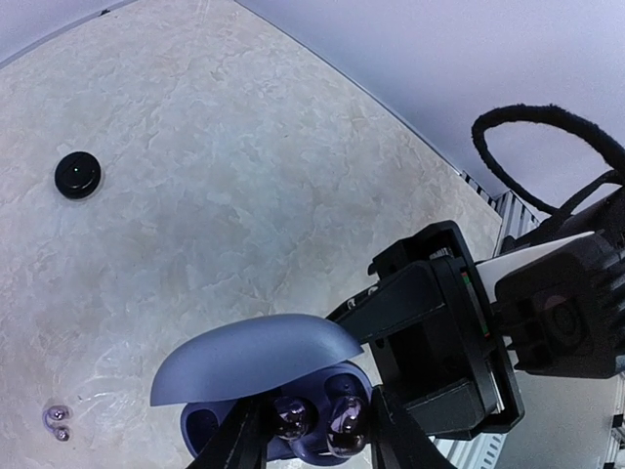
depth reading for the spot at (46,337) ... 22.5 cm
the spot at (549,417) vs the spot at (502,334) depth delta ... 26.5 cm
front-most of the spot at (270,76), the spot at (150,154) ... the spot at (150,154)
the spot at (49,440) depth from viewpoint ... 19.0 cm
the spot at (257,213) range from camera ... 35.5 cm
